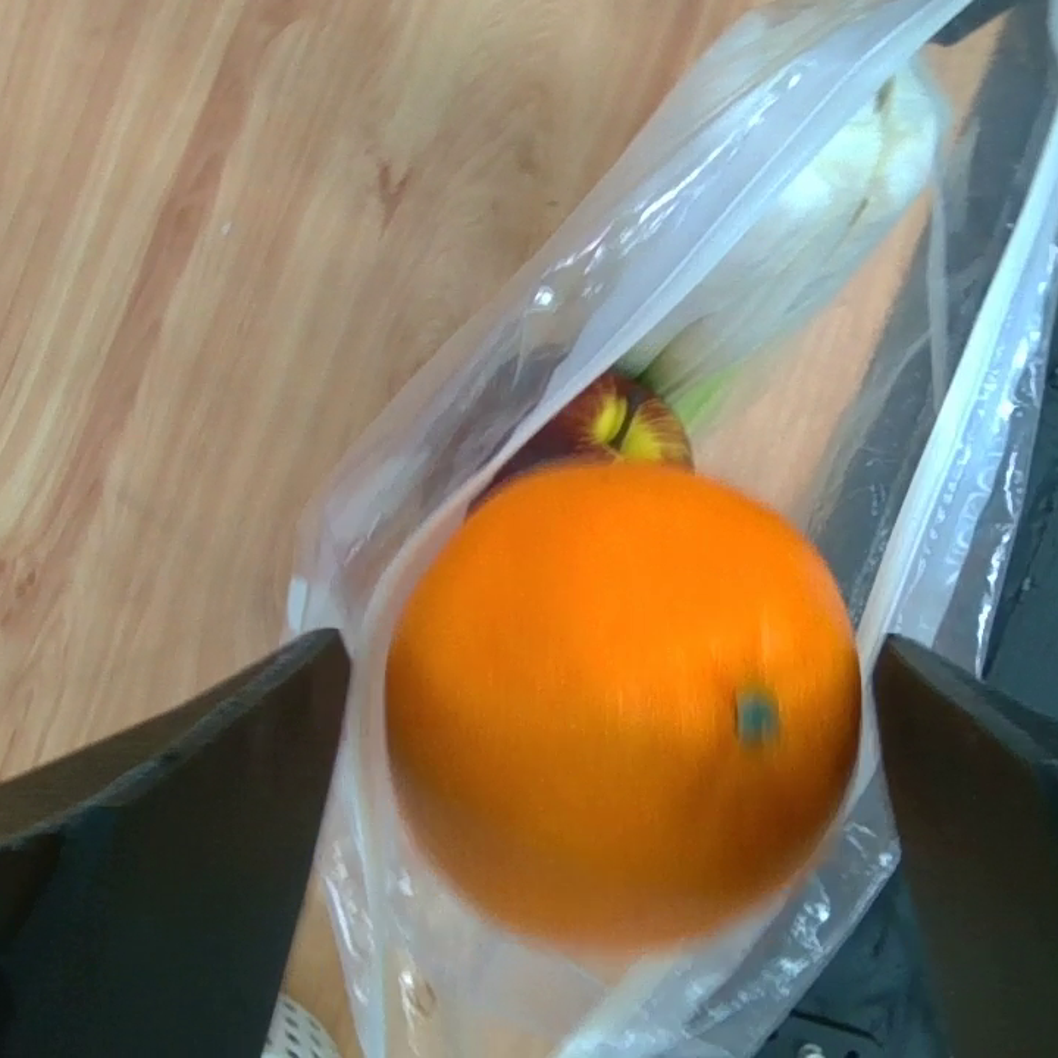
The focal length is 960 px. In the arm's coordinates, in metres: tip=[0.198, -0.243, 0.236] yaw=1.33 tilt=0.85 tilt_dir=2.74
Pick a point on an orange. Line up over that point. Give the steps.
Orange: pixel (625, 694)
Where the gripper would land: (611, 659)
Error right in the image ≈ -0.003 m
Error up in the image ≈ 0.000 m
Image right, in the arm's axes = (cos(yaw), sin(yaw)) = (cos(1.33), sin(1.33)) = (0.238, 0.971)
Image up, in the arm's axes = (-sin(yaw), cos(yaw)) = (-0.971, 0.238)
Move = error right · image right + error up · image up = -0.003 · (0.238, 0.971) + 0.000 · (-0.971, 0.238) = (-0.001, -0.003) m
Goal = tip + move = (0.198, -0.243) + (-0.001, -0.003) = (0.197, -0.246) m
Length of the move = √((-0.001)² + (-0.003)²) = 0.003 m
Already lined up (within 0.02 m)? 0.003 < 0.02, so yes
